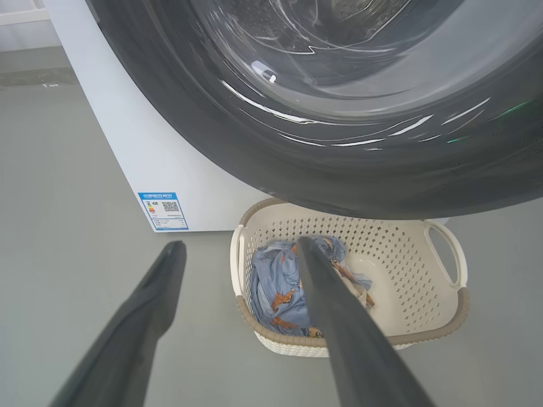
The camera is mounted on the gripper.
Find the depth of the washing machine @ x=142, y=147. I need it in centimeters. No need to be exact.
Roughly 38 cm from the viewpoint.
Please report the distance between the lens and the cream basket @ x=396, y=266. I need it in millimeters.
It's about 478 mm away.
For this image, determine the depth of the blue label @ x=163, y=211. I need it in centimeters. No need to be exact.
48 cm from the camera.
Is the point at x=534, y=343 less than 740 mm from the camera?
Yep
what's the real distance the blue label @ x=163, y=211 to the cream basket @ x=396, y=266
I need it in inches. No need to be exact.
Somewhere around 16 in.
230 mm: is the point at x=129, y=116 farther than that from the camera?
Yep
